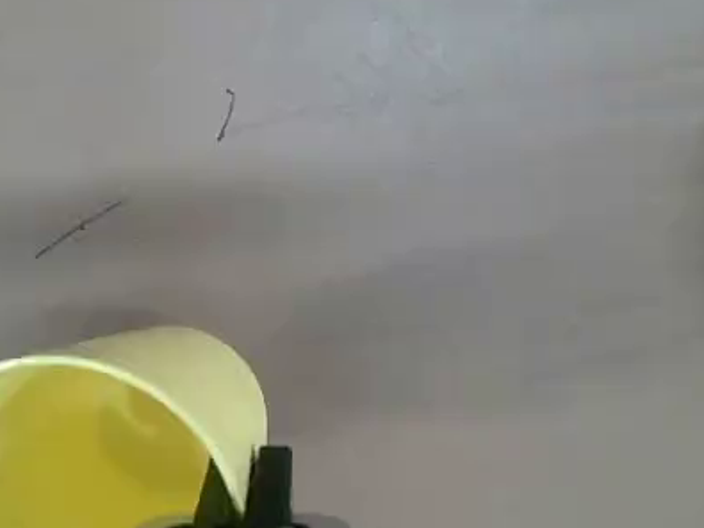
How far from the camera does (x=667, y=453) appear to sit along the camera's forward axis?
318mm

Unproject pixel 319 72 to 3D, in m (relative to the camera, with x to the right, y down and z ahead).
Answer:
(-0.013, -0.075, 0.268)

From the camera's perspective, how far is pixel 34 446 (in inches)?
7.49

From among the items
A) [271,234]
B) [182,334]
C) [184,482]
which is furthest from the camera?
[271,234]

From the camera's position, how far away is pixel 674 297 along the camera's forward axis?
0.303m

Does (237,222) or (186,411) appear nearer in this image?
(186,411)

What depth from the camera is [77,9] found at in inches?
9.97

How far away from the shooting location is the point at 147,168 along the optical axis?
269 millimetres

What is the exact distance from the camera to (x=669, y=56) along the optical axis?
0.282 metres

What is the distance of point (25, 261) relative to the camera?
27.1cm

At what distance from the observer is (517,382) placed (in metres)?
0.304

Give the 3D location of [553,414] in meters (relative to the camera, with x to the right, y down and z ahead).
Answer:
(0.086, 0.065, 0.309)

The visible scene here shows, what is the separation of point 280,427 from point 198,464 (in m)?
0.076

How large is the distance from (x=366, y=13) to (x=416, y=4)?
2.0cm

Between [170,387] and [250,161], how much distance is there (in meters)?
0.143

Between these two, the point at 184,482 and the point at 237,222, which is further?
the point at 237,222

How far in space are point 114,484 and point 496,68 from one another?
0.206 m
